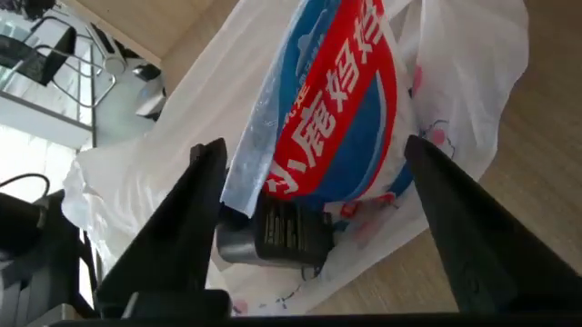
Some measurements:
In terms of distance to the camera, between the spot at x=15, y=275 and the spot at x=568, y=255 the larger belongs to the spot at x=15, y=275.
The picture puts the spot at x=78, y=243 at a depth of 17 inches.
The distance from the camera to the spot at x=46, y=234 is 18 inches.
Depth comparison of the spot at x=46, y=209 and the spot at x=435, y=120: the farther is the spot at x=46, y=209.
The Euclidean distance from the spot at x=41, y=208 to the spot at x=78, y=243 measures 4 inches.
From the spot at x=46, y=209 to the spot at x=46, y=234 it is 2 inches.
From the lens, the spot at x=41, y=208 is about 19 inches away.
